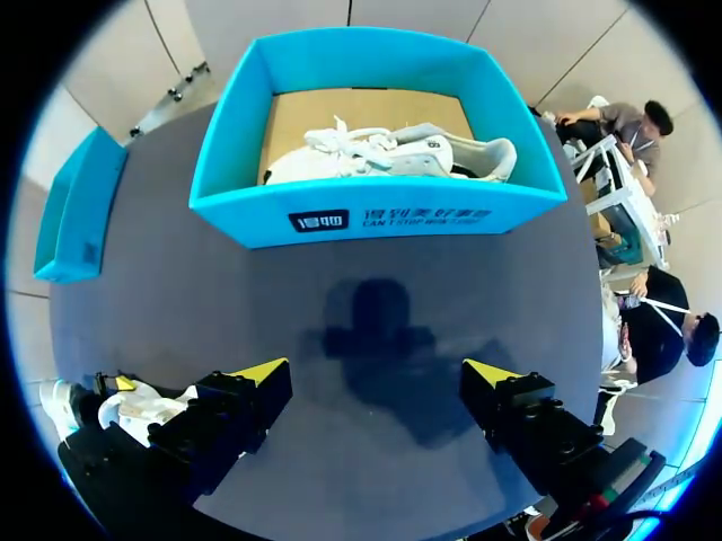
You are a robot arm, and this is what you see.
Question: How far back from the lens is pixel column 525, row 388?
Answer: 2.6 inches

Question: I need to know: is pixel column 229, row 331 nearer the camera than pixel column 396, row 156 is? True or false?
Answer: false

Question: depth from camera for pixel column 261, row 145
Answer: 11.4 inches

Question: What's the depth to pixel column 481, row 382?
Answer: 3.4 inches

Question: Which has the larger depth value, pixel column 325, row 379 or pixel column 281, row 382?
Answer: pixel column 325, row 379

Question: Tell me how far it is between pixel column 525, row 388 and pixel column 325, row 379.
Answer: 10.0 inches

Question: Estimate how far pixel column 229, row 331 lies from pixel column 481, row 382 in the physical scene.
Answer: 11.7 inches

